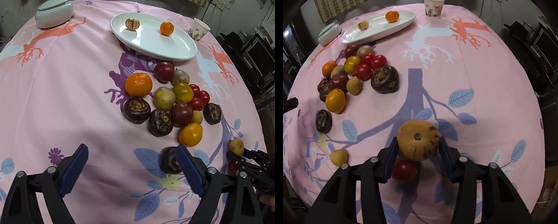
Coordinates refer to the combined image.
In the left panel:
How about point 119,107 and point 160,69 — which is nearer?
point 119,107

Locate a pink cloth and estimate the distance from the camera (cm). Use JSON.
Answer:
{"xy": [71, 96], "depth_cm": 18.4}

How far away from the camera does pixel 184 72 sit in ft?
0.771

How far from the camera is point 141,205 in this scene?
13.7 cm

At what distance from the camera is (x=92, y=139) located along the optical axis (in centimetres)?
16.7

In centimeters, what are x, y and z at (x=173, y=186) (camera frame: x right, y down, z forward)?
(5.8, 11.8, 16.4)

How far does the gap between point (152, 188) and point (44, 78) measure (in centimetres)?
26.7

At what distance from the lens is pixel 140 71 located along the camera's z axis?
237 mm

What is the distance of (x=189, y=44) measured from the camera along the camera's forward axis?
321mm

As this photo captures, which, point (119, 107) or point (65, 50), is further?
point (65, 50)

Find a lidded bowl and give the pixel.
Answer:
(54, 13)

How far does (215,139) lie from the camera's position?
22.2 cm

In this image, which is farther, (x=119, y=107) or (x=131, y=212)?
(x=119, y=107)

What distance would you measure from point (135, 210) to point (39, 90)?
9.99 inches

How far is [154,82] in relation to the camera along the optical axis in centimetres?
23.8

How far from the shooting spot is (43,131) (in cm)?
14.7

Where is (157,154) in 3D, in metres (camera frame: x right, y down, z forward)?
(0.032, 0.066, 0.183)

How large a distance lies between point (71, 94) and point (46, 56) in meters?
0.136

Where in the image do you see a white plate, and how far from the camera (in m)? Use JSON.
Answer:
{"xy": [163, 44], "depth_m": 0.307}

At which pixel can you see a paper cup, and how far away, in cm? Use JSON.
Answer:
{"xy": [200, 31], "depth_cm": 32.9}

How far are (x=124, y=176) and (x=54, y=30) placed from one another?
1.358 ft
